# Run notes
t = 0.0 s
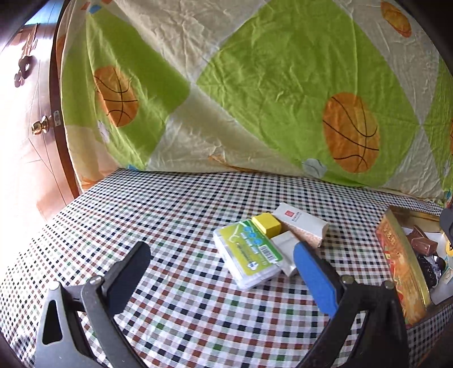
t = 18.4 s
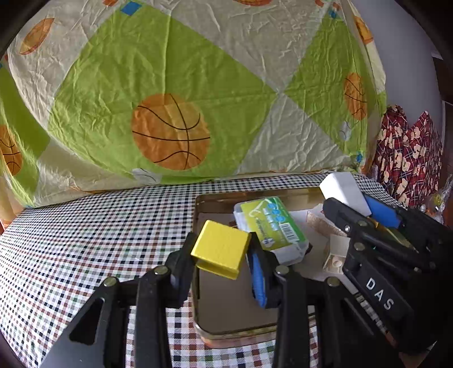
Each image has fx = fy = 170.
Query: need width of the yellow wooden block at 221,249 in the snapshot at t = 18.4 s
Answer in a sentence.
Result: The yellow wooden block at 221,249 in the snapshot at t = 18.4 s measures 3 centimeters across.
